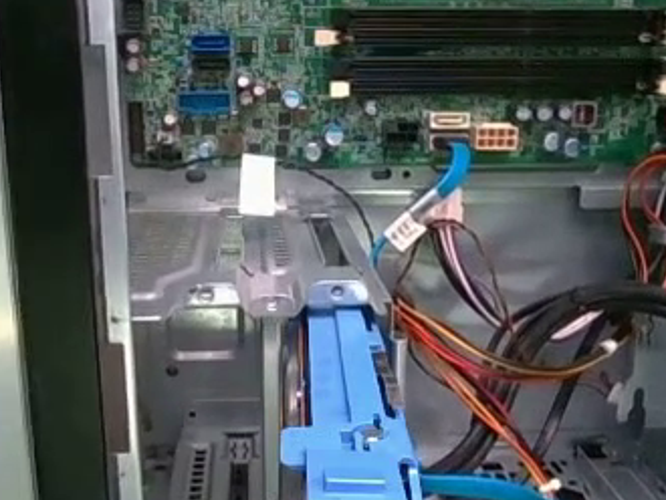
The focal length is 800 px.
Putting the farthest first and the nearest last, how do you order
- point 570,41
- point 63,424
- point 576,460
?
point 576,460, point 570,41, point 63,424

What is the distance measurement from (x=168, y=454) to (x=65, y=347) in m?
0.206

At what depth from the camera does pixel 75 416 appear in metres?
0.205

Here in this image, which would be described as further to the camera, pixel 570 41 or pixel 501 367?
pixel 570 41

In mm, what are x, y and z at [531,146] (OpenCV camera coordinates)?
(88, -46, 359)

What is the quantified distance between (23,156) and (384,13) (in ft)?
0.630

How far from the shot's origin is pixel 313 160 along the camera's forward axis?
1.152 ft

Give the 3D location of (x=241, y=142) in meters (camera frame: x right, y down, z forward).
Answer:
(-0.040, -0.047, 0.345)

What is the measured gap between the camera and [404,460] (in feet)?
0.476

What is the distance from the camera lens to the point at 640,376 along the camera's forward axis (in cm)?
34.7

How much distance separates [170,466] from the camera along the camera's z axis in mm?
373

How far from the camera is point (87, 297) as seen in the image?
0.650 feet

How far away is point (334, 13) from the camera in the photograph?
0.332 metres

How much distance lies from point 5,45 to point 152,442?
0.254m

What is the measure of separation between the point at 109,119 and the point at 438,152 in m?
0.189

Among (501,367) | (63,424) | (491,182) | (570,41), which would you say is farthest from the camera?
(491,182)

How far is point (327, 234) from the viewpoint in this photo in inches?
11.86

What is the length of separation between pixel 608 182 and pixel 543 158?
3.8 cm

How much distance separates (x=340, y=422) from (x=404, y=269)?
224mm

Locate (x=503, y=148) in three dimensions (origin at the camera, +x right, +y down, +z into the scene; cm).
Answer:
(7.3, -4.4, 34.8)

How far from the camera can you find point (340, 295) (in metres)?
0.222

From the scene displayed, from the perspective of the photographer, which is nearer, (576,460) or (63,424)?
(63,424)

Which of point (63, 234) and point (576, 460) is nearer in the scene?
point (63, 234)
